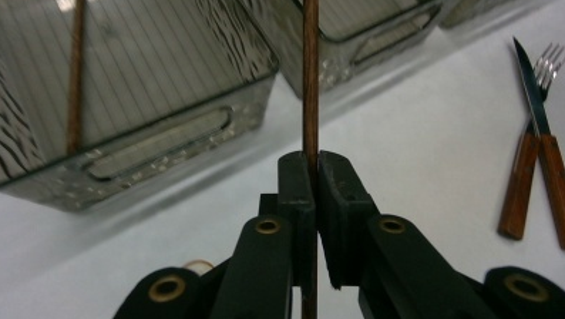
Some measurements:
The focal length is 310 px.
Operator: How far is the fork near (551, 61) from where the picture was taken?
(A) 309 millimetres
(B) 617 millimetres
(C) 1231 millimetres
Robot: A
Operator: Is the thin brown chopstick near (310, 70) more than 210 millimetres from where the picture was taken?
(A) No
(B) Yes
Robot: A
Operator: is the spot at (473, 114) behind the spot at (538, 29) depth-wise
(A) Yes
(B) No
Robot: B
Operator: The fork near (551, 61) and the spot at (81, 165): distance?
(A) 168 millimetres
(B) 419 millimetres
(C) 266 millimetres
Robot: B
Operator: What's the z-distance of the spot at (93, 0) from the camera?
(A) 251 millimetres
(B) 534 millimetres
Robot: A
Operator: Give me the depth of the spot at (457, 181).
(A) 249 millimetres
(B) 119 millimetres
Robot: A
